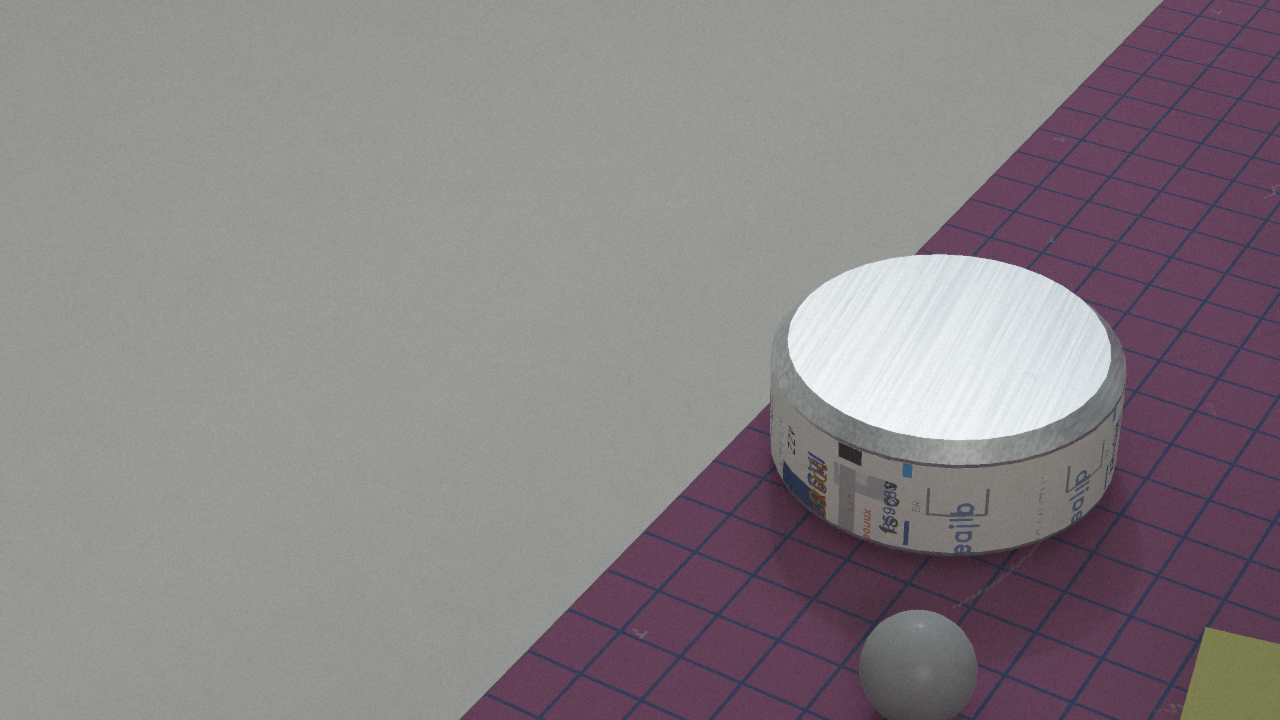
> Which has more distance from the camera: the surface at [5, 312] or the can at pixel [946, 405]?
The surface at [5, 312].
> Estimate the camera's range to the surface at [666, 326]. (in centimetres)
173.1 cm.
> What's the depth to the ball at pixel [918, 667] in centimetres?
44.9 cm.
> What's the depth to the surface at [98, 117] in centimetres?
203.9 cm.
> How far does the camera sit from the surface at [778, 705] in centimetres?
47.2 cm.
> Looking at this photo, what's the depth of the surface at [997, 418] in centimetres?
49.5 cm.
> Work out how far the surface at [138, 211] is from the camera's viewpoint. (in centimetres)
189.9 cm.
> how far away is the surface at [902, 471] from the camera in this shot
(in centimetres)
49.2 cm.
